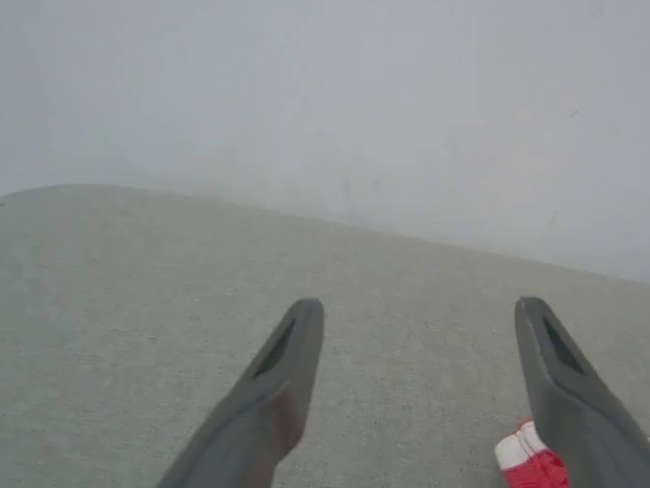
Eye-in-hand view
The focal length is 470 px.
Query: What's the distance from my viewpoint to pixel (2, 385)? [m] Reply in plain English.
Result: Pixel (2, 385) is at a depth of 0.271 m.
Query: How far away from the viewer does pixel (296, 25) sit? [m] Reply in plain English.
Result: The camera is separated from pixel (296, 25) by 0.502 m.
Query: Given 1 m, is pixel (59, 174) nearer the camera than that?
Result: Yes.
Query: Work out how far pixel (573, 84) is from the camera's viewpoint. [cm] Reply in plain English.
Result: From where the picture was taken, pixel (573, 84) is about 47.4 cm away.
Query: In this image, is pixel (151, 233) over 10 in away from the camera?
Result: Yes.
